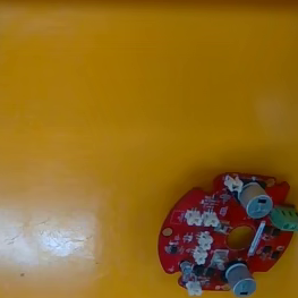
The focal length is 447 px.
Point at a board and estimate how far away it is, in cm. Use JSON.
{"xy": [230, 234], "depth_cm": 27.9}
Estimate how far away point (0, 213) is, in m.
0.28
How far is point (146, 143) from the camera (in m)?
0.26
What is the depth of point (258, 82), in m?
0.25
